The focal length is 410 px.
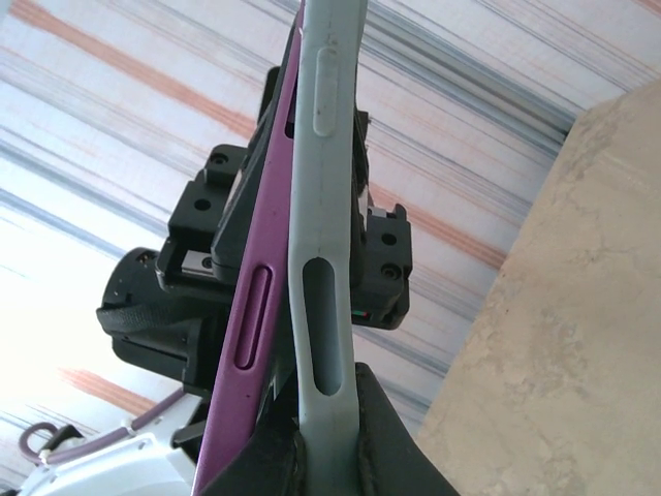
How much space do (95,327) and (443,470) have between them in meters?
0.606

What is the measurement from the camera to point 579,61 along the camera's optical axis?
56.7cm

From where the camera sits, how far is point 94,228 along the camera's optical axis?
69.8cm

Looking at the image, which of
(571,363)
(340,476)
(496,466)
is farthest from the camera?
(496,466)

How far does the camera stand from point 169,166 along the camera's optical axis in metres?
0.702

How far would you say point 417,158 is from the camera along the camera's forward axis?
28.47 inches

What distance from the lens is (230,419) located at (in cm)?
8.3

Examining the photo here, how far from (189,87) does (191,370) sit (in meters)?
0.604

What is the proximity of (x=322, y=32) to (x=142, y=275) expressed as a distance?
0.190 metres

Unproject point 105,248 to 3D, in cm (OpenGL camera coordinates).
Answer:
(-38.5, -0.5, -70.0)

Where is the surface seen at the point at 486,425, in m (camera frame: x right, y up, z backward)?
(0.203, -0.229, -0.515)

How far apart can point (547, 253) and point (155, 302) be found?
0.533 meters

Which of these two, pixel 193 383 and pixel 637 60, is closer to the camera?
pixel 193 383

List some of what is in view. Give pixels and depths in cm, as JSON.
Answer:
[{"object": "purple phone", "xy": [256, 289], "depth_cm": 9.1}, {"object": "grey case wall", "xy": [325, 207], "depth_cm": 7.3}]

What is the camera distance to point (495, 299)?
0.647 meters

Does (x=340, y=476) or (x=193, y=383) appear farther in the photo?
(x=193, y=383)

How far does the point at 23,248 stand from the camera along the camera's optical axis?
2.265 feet

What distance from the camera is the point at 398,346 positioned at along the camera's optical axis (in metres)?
0.735
